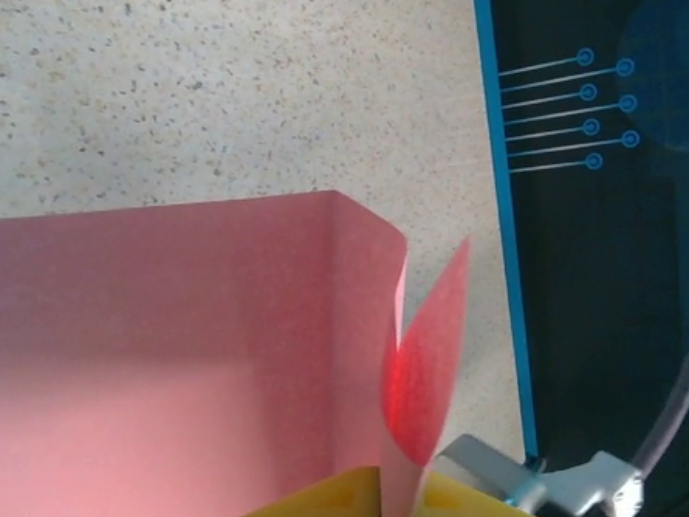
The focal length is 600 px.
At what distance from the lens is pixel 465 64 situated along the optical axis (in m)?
0.594

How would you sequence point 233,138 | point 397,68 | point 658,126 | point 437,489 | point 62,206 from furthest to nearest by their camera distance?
point 658,126
point 397,68
point 233,138
point 62,206
point 437,489

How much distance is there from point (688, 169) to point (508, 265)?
0.694 ft

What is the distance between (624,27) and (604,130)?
106mm

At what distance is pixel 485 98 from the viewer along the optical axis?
634mm

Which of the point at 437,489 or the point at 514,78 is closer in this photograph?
the point at 437,489

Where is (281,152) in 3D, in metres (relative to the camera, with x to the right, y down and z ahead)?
(-0.037, -0.063, 0.364)

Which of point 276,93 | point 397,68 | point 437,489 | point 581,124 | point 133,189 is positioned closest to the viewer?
point 437,489

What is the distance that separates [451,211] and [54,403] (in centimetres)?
41.1

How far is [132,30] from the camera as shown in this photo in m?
0.283

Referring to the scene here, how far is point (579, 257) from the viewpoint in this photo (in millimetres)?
682

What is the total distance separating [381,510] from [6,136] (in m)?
0.222

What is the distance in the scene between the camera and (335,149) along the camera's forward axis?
0.408 m

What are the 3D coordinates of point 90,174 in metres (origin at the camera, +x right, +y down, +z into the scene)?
(-0.107, -0.036, 0.263)

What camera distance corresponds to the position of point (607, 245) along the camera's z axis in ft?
2.170

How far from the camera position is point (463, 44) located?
592mm

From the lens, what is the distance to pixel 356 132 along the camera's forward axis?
43.0 centimetres

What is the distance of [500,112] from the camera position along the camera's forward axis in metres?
0.694

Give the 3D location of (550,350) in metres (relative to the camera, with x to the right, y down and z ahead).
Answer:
(0.253, 0.113, 0.722)

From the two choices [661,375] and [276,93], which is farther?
[661,375]

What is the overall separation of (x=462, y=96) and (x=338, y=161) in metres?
0.228

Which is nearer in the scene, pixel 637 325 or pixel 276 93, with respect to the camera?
pixel 276 93

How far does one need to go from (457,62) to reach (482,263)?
0.198 metres
